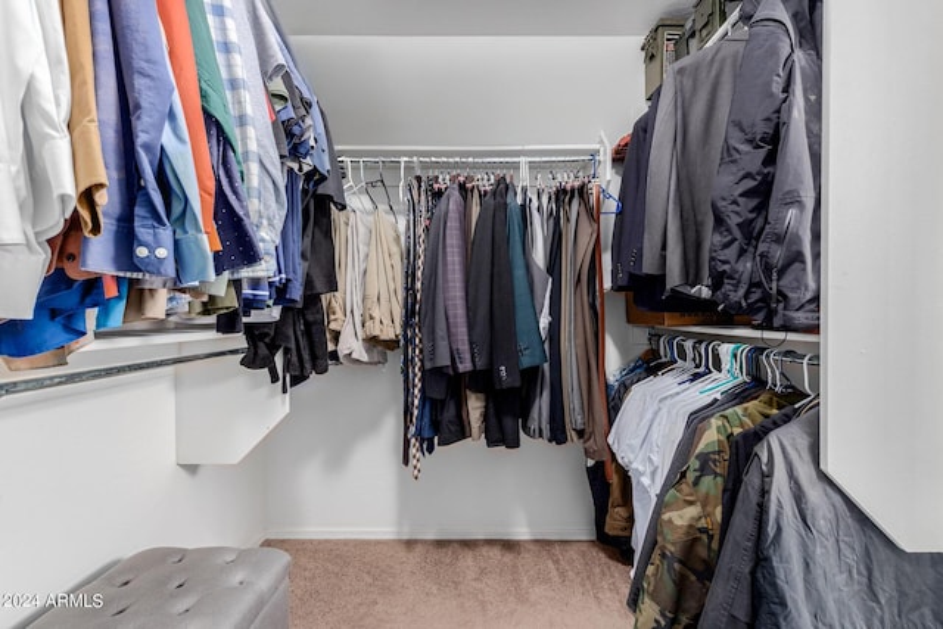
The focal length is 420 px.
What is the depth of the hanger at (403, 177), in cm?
184.9
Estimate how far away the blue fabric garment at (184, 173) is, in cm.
55.2
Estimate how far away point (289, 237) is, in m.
1.081
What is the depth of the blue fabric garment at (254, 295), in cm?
89.0
